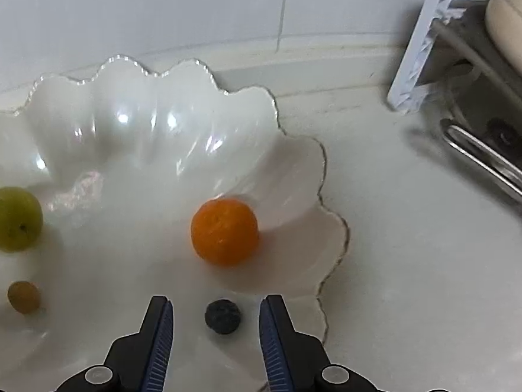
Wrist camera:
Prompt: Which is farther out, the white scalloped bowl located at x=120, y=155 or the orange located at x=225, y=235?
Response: The farther one is the white scalloped bowl.

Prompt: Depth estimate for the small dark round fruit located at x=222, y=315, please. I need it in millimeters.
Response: Looks like 217 millimeters.

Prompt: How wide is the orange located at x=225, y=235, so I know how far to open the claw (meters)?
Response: Probably around 0.044 meters.

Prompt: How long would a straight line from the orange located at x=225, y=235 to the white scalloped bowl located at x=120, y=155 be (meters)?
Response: About 0.125 meters.

